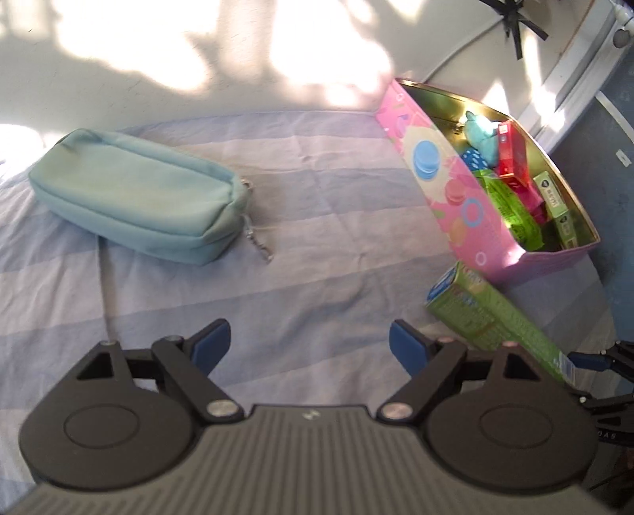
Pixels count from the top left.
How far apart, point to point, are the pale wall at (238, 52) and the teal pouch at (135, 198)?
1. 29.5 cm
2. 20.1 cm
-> 2
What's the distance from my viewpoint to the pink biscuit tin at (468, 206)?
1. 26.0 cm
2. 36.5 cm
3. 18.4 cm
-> 1
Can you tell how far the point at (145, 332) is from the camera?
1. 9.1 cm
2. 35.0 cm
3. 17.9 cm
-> 3
